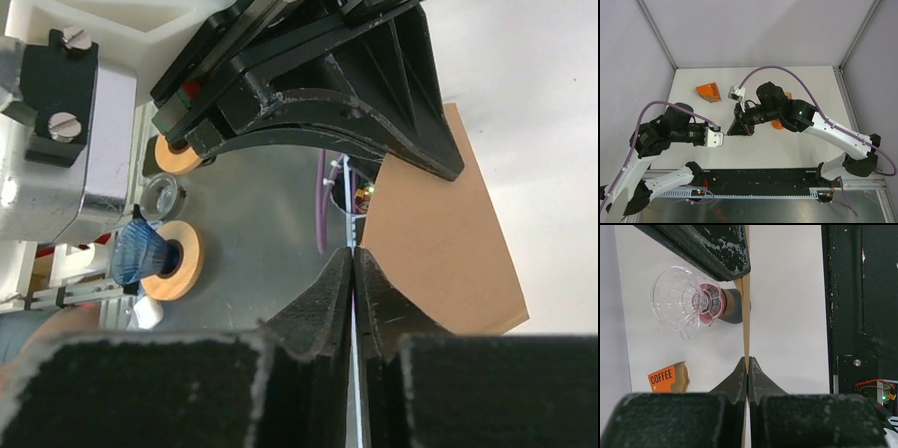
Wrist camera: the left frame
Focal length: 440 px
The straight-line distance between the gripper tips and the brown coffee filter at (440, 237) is 64 millimetres.
